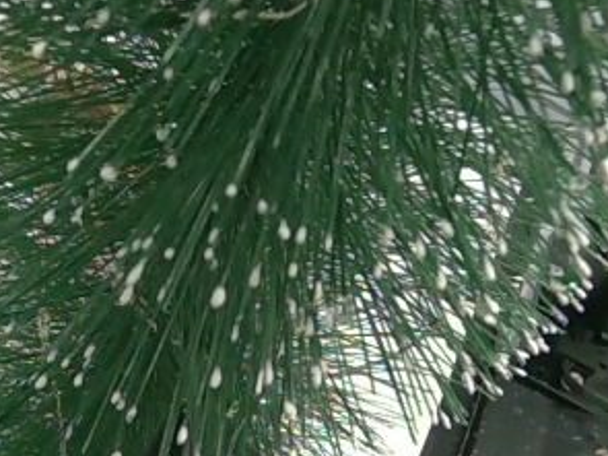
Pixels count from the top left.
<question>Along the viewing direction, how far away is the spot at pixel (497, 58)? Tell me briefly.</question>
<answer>About 3.2 inches.</answer>
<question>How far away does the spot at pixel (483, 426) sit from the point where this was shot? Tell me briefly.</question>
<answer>Close to 19.6 inches.</answer>
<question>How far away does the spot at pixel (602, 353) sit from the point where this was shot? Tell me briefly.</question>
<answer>I'd estimate 22.7 inches.</answer>
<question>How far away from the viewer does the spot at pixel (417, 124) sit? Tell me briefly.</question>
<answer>Its depth is about 3.3 inches.</answer>
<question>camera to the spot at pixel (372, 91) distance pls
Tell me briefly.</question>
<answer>About 3.2 inches.</answer>
